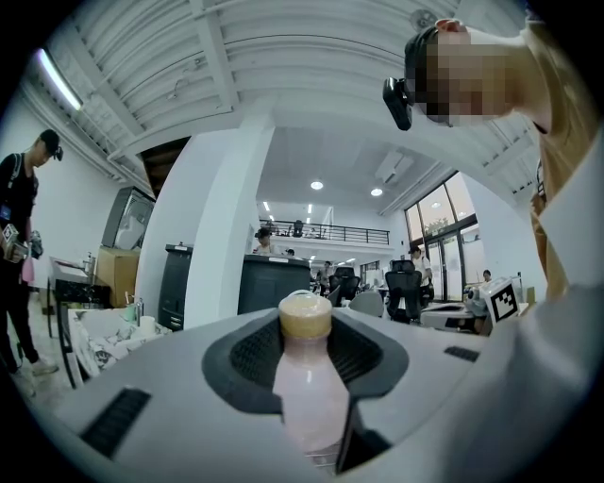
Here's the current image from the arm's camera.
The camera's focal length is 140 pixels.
Need depth of point (386,225) from the camera.
1) 42.9 feet 2) 20.7 feet

2) 20.7 feet

How much is the distance from point (384,226) to point (281,133)?
1) 27.9 feet 2) 13.1 feet 3) 19.1 feet 4) 40.6 feet

3) 19.1 feet

Estimate the distance from the camera to point (275,345).
1) 0.6 feet 2) 0.1 feet 3) 0.3 feet

3) 0.3 feet

5 feet — is point (195,258) closer than that to the camera?
1) Yes 2) No

1) Yes

Which object has the greater depth, point (384,226) or point (281,133)?
1) point (384,226) 2) point (281,133)

1) point (384,226)

